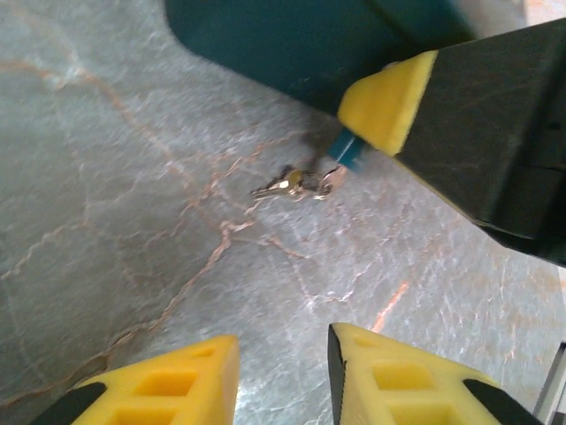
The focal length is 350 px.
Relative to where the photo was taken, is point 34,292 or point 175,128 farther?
point 175,128

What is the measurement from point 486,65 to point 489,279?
11.02 inches

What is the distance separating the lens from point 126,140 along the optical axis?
105 millimetres

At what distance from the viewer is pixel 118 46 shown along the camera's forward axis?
0.349ft

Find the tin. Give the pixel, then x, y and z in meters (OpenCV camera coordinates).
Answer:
[283,44], at (0.002, -0.059, 0.121)

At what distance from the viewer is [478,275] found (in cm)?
30.5

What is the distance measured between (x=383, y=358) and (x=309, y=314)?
8.0 cm

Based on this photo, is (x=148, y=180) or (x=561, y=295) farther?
(x=561, y=295)

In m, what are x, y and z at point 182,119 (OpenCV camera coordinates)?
(-0.033, -0.032, 0.119)

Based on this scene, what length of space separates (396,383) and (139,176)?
89 mm

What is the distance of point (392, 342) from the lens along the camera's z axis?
8.0 cm

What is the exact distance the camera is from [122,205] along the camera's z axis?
10.2cm

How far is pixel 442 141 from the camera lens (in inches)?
4.29

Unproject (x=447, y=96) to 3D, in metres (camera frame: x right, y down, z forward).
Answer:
(0.054, -0.037, 0.109)

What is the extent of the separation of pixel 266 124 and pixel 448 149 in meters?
0.072

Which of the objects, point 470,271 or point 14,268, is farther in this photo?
point 470,271

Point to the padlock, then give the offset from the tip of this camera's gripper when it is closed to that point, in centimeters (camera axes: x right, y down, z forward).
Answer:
(347, 152), offset (2.7, -6.0, 5.1)

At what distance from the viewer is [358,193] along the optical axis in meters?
0.189

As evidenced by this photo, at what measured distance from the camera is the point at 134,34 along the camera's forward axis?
0.110 m
